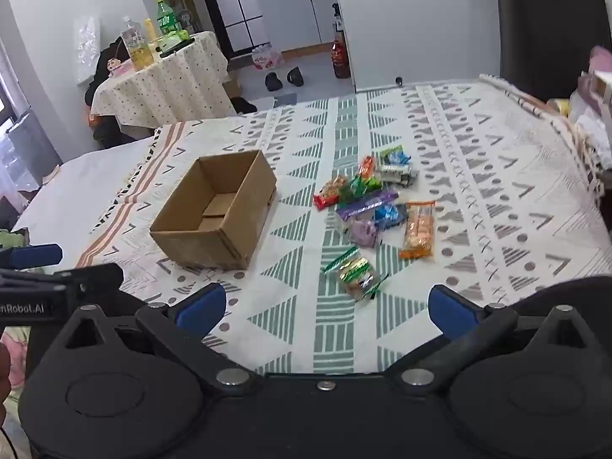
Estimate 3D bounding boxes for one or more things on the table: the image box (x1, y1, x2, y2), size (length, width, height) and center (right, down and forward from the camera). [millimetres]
orange snack packet: [399, 201, 435, 259]; [103, 46, 25]; [170, 2, 456] mm
purple snack packet: [349, 220, 379, 248]; [42, 30, 35]; [87, 11, 471] mm
blue snack packet: [374, 203, 407, 230]; [56, 29, 36]; [132, -19, 482] mm

